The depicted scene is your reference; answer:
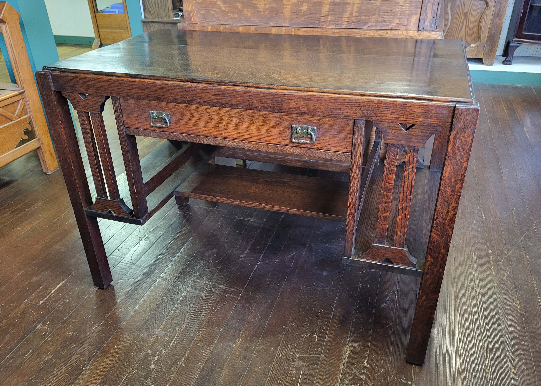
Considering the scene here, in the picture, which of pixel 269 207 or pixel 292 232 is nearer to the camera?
pixel 269 207

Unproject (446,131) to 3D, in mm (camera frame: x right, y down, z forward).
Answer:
(742, -258, 1826)

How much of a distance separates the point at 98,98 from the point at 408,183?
92 centimetres

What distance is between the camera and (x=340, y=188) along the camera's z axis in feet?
5.40

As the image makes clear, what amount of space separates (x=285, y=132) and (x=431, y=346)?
866 millimetres

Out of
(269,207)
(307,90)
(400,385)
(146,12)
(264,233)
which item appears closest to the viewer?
(307,90)

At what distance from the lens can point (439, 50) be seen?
144 cm

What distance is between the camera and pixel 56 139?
140 cm

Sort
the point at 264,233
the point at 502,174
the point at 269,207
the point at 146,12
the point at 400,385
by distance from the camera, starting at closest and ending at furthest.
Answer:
the point at 400,385 → the point at 269,207 → the point at 264,233 → the point at 502,174 → the point at 146,12

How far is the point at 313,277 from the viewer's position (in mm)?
1722

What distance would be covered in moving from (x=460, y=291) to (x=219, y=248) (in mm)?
987

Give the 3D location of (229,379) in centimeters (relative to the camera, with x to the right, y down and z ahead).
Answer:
(-12, 56, 131)

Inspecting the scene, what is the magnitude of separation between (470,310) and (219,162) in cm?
161

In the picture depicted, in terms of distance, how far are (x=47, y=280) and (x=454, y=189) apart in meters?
1.53

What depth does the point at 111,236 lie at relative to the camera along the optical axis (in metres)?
1.99

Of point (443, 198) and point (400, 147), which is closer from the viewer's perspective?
point (443, 198)

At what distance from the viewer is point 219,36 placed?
1.74m

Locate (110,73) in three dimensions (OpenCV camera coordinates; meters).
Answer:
(-0.46, -0.34, 1.23)

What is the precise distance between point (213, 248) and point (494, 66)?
12.0 feet

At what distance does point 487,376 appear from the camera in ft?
4.31

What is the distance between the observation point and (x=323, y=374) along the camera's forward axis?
4.34ft

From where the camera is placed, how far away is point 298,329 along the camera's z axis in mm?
1480

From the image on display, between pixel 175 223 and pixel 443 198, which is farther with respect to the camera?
pixel 175 223
